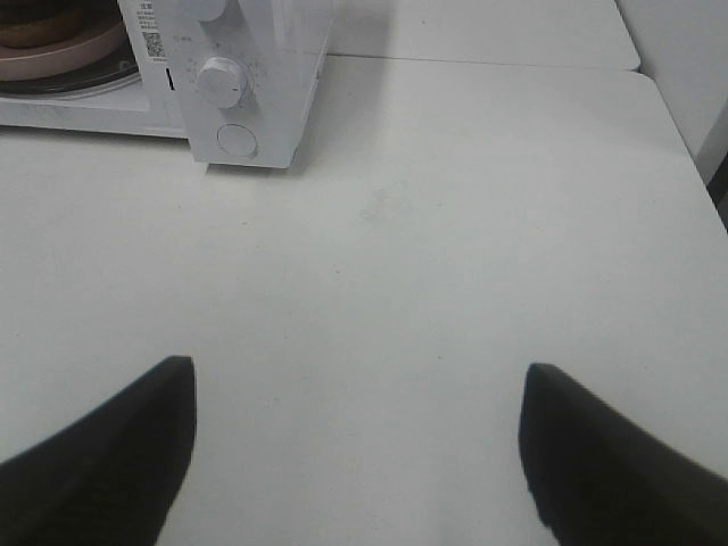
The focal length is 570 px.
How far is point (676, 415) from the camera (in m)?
0.378
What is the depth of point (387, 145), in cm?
57.6
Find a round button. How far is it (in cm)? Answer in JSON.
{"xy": [236, 139], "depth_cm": 51.1}
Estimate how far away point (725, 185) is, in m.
0.553
